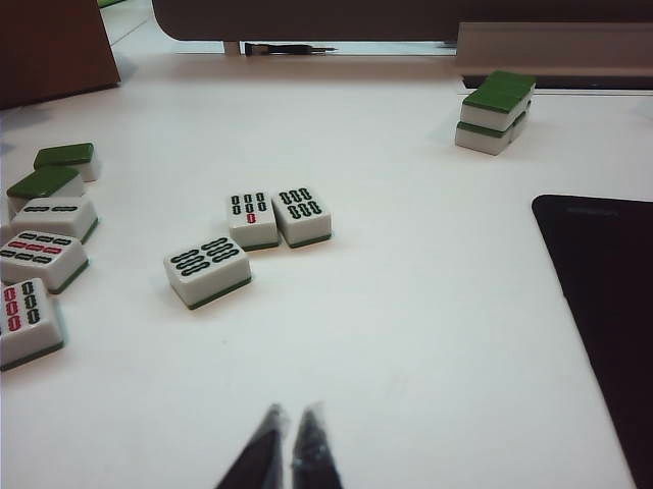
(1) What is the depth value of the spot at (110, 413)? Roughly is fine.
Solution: Approx. 0.23 m
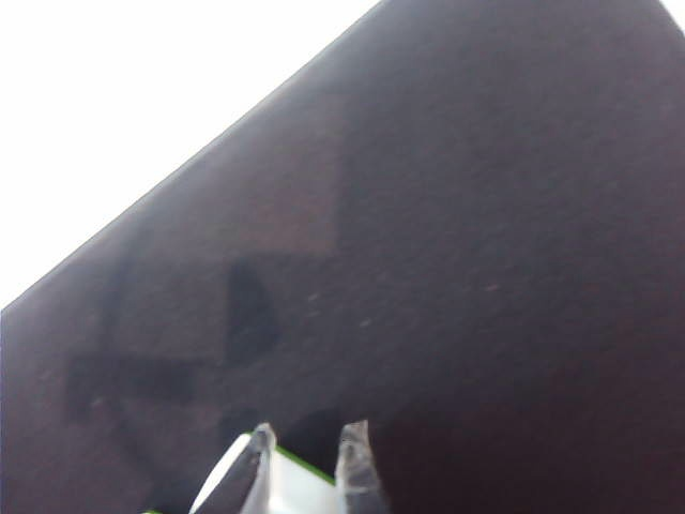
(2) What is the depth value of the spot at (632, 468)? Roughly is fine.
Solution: Approx. 0.12 m
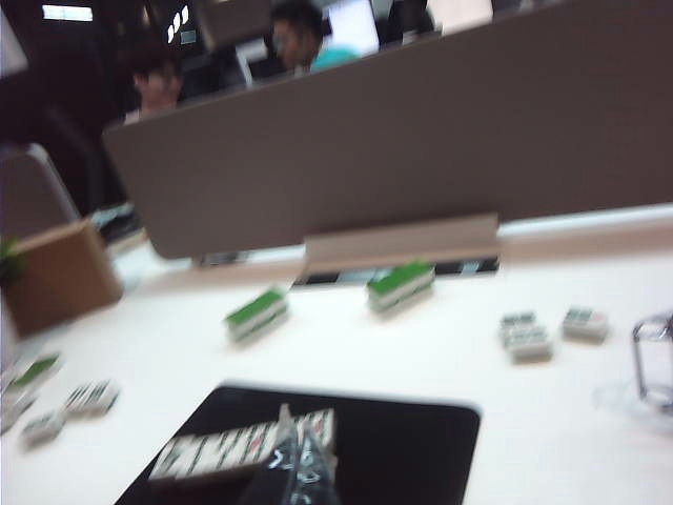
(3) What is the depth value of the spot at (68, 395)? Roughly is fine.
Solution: Approx. 0.76 m
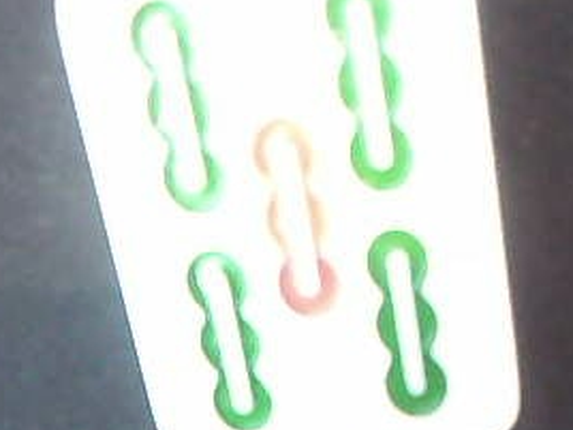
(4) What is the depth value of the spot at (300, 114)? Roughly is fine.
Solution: Approx. 0.08 m
